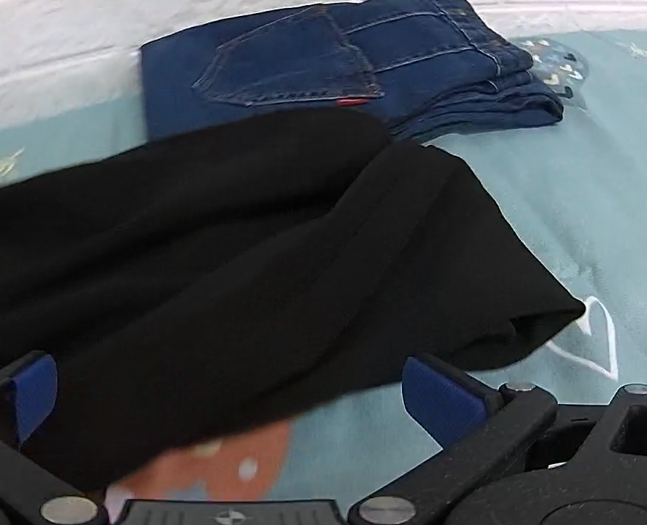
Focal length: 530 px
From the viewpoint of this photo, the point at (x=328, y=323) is 18 cm away.
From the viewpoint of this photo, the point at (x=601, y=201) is 27 cm away.
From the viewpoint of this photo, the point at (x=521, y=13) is 49 cm away.
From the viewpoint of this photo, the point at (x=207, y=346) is 17 cm away.
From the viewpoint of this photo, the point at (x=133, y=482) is 16 cm away.
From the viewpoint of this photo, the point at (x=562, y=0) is 50 cm away.
